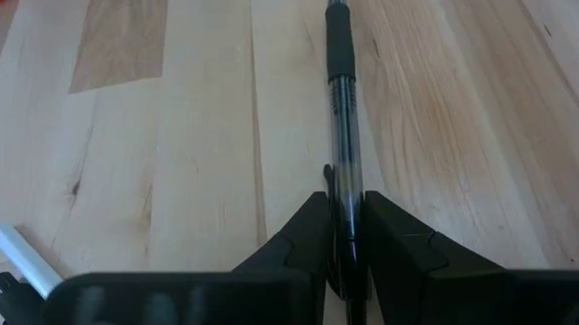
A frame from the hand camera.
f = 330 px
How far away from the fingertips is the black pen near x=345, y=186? 0.005 m.
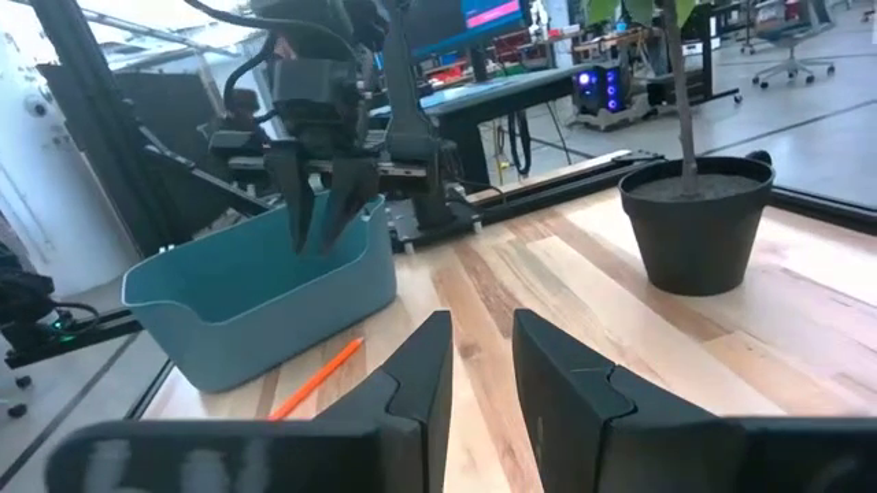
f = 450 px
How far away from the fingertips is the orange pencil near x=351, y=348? 0.372 m.
